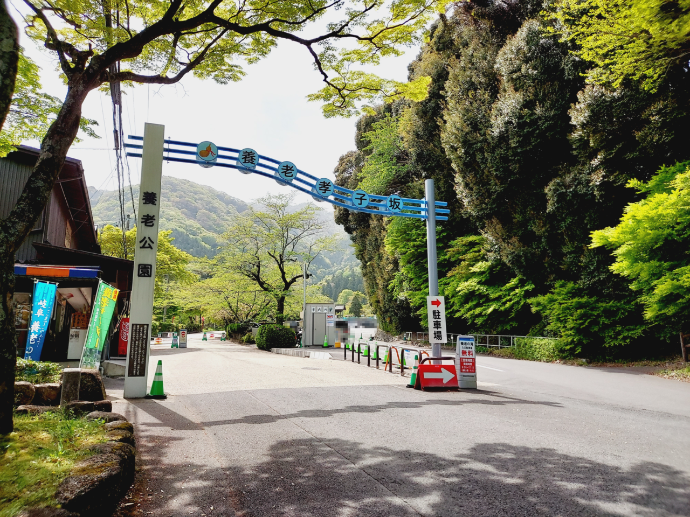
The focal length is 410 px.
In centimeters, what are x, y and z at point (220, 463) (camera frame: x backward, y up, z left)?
(-462, -231, 140)

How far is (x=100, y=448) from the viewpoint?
3.84 meters

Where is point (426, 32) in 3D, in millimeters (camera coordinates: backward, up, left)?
(-10289, 5660, -2031)

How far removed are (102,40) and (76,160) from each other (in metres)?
10.6

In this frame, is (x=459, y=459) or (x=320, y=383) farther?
(x=320, y=383)

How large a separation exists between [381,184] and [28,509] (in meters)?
27.1

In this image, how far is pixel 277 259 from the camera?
108 feet

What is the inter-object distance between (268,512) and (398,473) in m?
1.49

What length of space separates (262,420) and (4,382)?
3712 millimetres

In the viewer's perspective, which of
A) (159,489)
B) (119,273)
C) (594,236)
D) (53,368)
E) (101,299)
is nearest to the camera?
(159,489)

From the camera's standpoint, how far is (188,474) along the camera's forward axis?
428 cm

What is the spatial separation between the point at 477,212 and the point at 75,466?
21.3m

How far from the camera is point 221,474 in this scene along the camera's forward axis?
4.25 metres

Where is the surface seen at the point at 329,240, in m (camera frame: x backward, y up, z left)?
(-33.94, 1.45, 1.27)

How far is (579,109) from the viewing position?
53.0 feet

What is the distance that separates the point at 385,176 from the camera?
2833 centimetres

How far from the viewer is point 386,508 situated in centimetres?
349

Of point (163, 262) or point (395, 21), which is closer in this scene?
point (395, 21)

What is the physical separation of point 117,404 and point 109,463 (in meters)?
5.00

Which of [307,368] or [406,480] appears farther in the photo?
[307,368]

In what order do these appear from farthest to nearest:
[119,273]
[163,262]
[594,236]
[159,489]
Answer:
[163,262]
[119,273]
[594,236]
[159,489]

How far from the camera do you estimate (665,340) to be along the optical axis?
601 inches

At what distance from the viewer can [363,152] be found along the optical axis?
35750 millimetres
